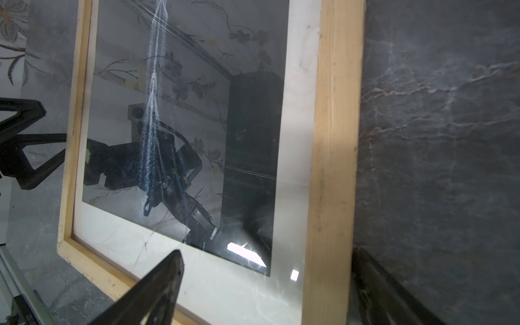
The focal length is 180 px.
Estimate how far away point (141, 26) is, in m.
0.185
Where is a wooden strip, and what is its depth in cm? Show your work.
Location: (340, 54)
Edge pixels: (312, 160), (356, 163)
Span in pixels = sqrt((356 - 312)**2 + (163 - 160)**2) = 44 px
Physical span ~ 2.1 cm
Depth = focal length * physical span / span in pixels = 180 * 2.1 / 44 = 8.6 cm
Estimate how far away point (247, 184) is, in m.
0.127
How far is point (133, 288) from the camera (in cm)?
7.1
